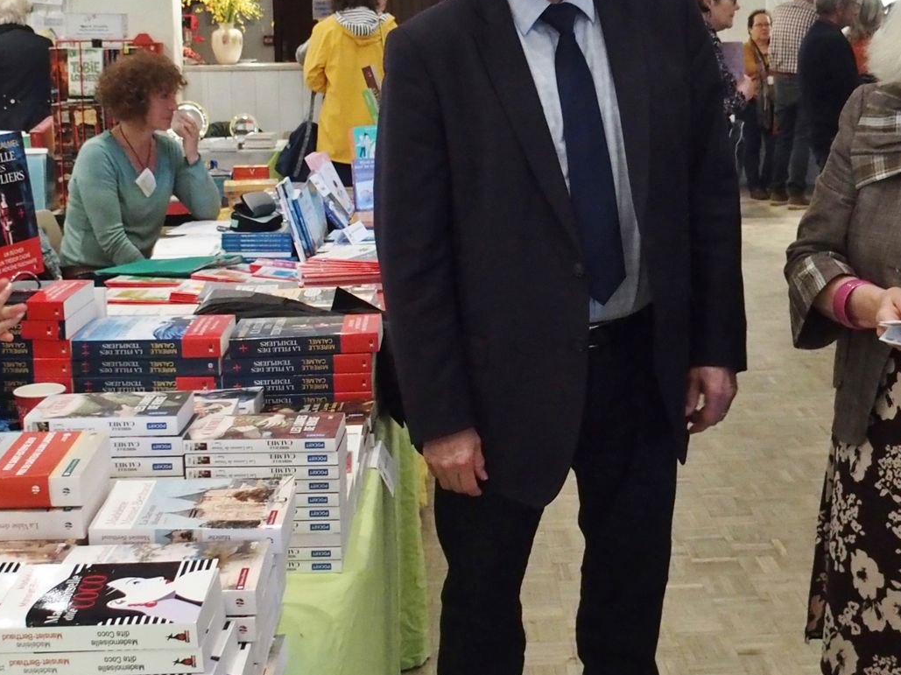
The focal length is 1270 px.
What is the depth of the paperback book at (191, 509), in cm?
149.1
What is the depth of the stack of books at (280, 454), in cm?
169.0
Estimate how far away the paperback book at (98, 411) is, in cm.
173.5
